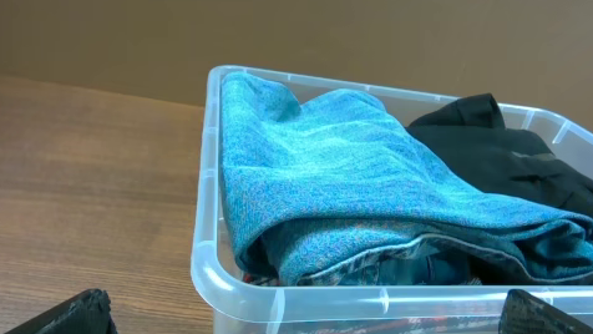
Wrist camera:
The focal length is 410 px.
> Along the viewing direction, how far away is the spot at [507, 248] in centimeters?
20.2
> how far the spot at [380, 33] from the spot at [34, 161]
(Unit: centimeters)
44.8
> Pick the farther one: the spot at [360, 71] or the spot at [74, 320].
spot at [360, 71]
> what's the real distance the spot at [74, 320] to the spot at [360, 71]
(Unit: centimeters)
55.2
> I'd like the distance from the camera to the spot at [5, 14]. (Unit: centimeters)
54.5
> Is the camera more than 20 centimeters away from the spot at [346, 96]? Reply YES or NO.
YES
